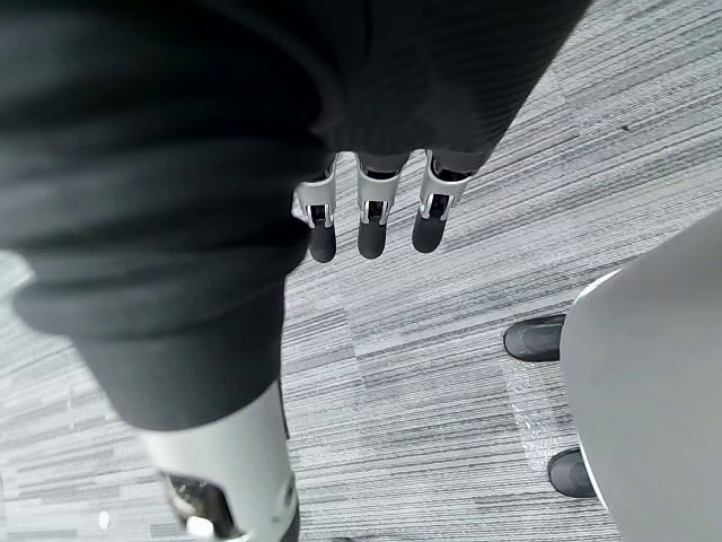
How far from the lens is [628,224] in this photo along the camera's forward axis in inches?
19.79

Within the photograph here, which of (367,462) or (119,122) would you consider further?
(367,462)

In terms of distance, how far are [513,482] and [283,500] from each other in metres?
0.61

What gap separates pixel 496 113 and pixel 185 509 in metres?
0.11

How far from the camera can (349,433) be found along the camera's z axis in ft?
2.21

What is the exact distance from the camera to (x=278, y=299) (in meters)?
0.06

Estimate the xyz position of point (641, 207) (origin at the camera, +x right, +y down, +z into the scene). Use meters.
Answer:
(0.421, -0.114, 0.498)

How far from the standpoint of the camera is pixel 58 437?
1.09 meters

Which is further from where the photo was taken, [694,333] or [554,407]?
[554,407]

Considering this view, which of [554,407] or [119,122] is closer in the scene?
[119,122]

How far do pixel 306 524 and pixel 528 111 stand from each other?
2.887 ft

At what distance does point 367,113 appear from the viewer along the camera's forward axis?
2.91 inches

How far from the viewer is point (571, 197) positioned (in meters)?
0.53

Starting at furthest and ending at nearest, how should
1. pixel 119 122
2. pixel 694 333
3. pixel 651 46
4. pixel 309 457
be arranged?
pixel 309 457
pixel 651 46
pixel 694 333
pixel 119 122

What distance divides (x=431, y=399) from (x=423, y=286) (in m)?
0.20

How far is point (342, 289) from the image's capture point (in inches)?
27.29

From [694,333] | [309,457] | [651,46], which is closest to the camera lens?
[694,333]

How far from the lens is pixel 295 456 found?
2.373 ft

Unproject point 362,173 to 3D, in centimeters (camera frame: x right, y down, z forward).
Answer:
(0.4, -4.8, 14.8)

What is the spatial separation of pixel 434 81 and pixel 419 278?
0.57 metres

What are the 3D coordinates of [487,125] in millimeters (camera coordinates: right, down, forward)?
(34, -40, 86)

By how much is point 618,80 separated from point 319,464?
0.85 m

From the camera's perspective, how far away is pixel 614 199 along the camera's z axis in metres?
0.51
